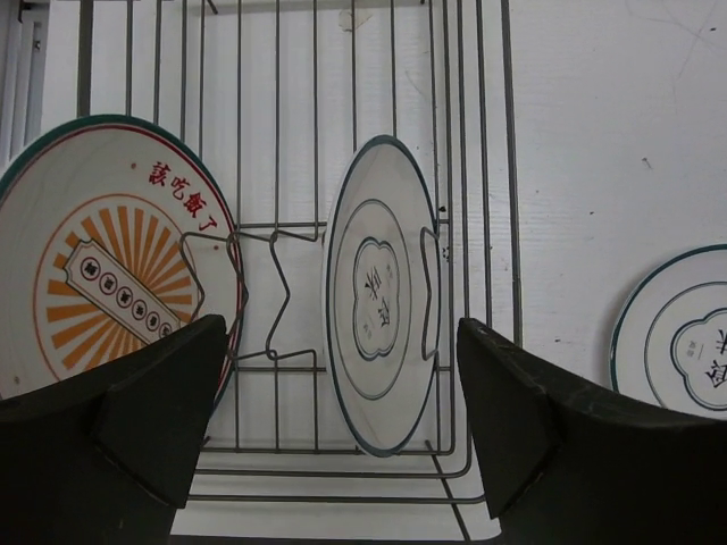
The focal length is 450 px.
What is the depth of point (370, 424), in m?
0.23
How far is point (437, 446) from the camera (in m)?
0.35
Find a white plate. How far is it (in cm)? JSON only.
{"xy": [369, 335], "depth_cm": 25.5}
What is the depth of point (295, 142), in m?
0.37
